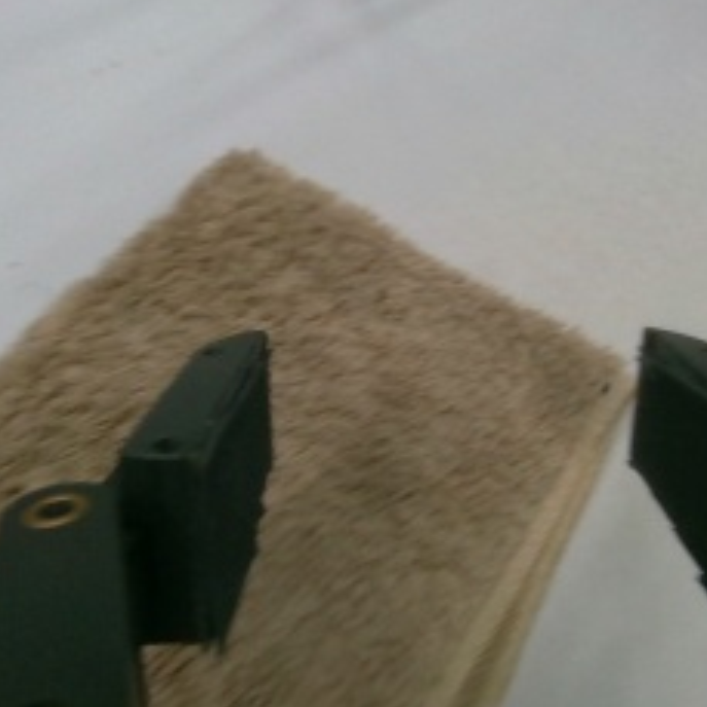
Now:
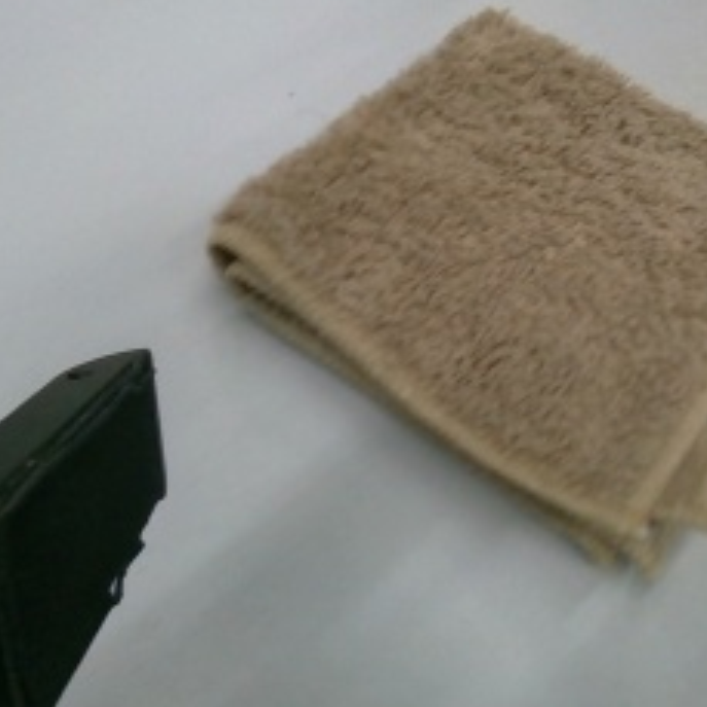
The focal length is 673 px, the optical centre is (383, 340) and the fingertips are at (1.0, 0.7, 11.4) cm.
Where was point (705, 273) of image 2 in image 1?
[460, 505]
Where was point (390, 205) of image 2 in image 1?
[77, 446]
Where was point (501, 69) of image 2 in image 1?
[241, 232]
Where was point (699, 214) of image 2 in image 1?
[461, 418]
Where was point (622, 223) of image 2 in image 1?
[366, 442]
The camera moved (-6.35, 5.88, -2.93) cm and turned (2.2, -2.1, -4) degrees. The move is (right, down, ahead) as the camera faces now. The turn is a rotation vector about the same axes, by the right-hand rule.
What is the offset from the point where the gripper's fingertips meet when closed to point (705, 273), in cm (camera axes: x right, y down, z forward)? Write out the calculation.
Match in image 1: (460, 505)
Lens distortion: small
With the camera's turn undone = (460, 505) rotated by (-2.2, 2.1, 4) degrees = (473, 539)
Disparity in y = 539 - 273 = 266 px
Pixels from centre = 539 - 340 = 199 px
Depth = (focal length * move down - pixels from centre * move ahead) / disparity = (673 * 5.88 - 199 * (-2.93)) / 266 = (3957.24 - (-583.07)) / 266 = 4540.31 / 266 = 17.1 cm
Right of the camera = (x - centre x) * depth / focal length = (705 - 383) * 17.1 / 673 = 8.2 cm
Down from the camera = (y - centre y) * depth / focal length = (273 - 340) * 17.1 / 673 = -1.7 cm
From the fingertips = (right, down, depth) - fingertips = (8.2, -1.7, 17.1) - (1.0, 0.7, 11.4) = (7.2, -2.4, 5.7) cm
Between the fingers? no
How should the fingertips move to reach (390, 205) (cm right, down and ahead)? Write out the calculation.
Match in image 1: (77, 446)
Lens distortion: small
With the camera's turn undone = (77, 446) rotated by (-2.2, 2.1, 4) degrees = (97, 450)
Disparity in x = 97 - 390 = -293 px
Pixels from centre = 97 - 383 = -286 px
Depth = (focal length * move right - pixels from centre * move ahead) / disparity = (673 * (-6.35) - (-286) * (-2.93)) / (-293) = (-4273.55 - 837.98) / (-293) = -5111.53 / (-293) = 17.4 cm
Right of the camera = (x - centre x) * depth / focal length = (390 - 383) * 17.4 / 673 = 0.2 cm
Down from the camera = (y - centre y) * depth / focal length = (205 - 340) * 17.4 / 673 = -3.5 cm
From the fingertips = (right, down, depth) - fingertips = (0.2, -3.5, 17.4) - (1.0, 0.7, 11.4) = (-0.8, -4.2, 6.0) cm
Between the fingers? no
